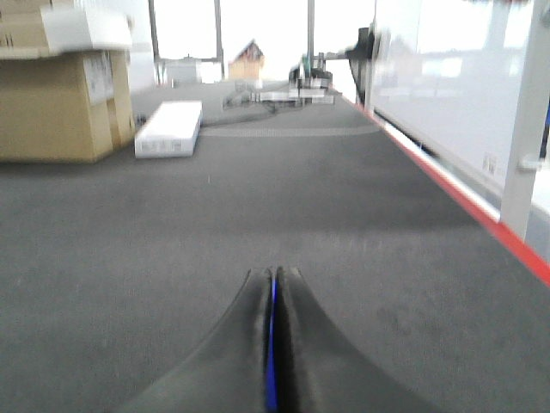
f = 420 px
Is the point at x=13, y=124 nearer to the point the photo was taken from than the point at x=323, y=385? No
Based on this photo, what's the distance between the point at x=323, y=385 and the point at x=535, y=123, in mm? 655
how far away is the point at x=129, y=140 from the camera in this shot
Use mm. 1195
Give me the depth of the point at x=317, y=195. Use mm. 773
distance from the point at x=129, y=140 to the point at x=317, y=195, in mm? 662
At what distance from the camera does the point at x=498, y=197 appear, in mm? 677
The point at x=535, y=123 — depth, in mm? 601
